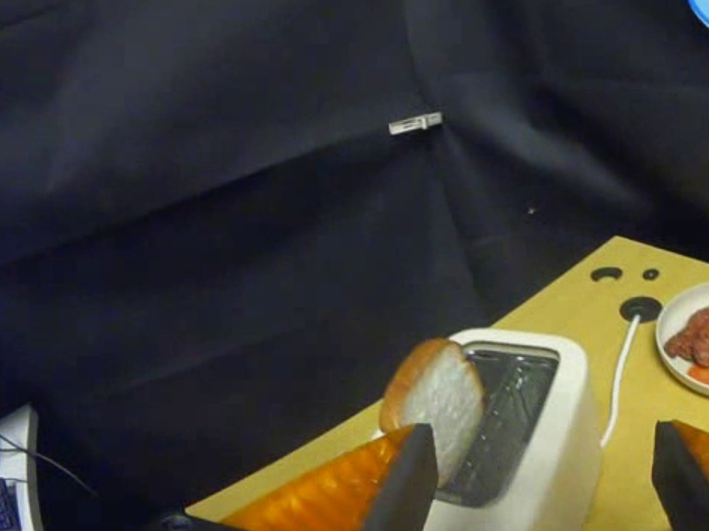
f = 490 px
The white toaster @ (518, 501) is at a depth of 22.5cm.
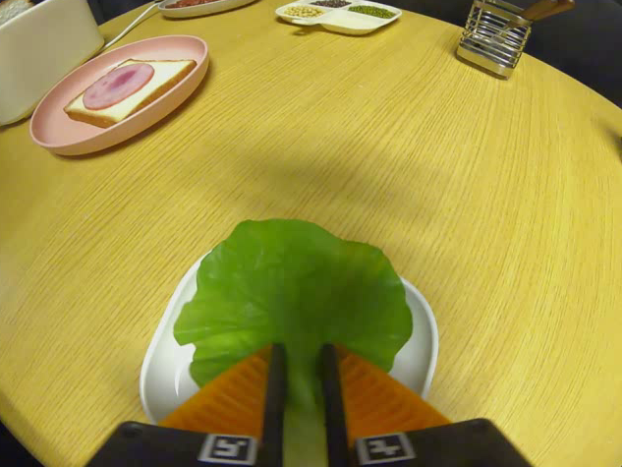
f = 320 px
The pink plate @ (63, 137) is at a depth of 23.9cm.
